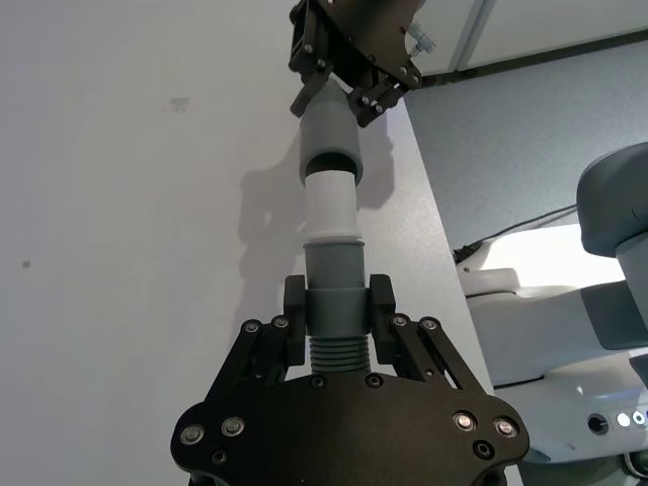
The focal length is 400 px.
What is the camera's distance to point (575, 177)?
1203 millimetres

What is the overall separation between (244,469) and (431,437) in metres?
0.047

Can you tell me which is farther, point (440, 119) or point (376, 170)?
point (440, 119)

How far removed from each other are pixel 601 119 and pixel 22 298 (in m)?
1.586

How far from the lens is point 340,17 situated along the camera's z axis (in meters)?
0.225

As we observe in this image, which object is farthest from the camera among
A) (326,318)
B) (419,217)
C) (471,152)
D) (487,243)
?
(471,152)

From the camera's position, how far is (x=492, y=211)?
1.133m

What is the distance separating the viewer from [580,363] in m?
0.684

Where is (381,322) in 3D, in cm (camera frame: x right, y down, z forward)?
(2.2, 3.1, 15.5)

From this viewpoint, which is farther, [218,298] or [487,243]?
[487,243]

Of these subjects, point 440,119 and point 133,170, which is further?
point 440,119

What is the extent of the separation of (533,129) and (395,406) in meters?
1.379

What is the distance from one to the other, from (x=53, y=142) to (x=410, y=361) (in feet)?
1.051

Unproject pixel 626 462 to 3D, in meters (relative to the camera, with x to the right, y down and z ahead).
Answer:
(0.654, 0.472, 0.854)

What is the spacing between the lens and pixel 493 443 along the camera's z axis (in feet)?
0.326

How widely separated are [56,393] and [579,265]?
34.78 inches

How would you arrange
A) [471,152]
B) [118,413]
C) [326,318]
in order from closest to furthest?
[326,318] → [118,413] → [471,152]

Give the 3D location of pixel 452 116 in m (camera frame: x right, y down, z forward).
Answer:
(0.405, -0.399, 1.248)

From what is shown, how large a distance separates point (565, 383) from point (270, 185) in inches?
25.43

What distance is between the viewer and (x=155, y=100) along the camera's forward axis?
1.085 ft

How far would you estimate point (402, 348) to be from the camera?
145 millimetres

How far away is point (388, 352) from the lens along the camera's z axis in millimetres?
151

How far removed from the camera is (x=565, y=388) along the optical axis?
0.674m
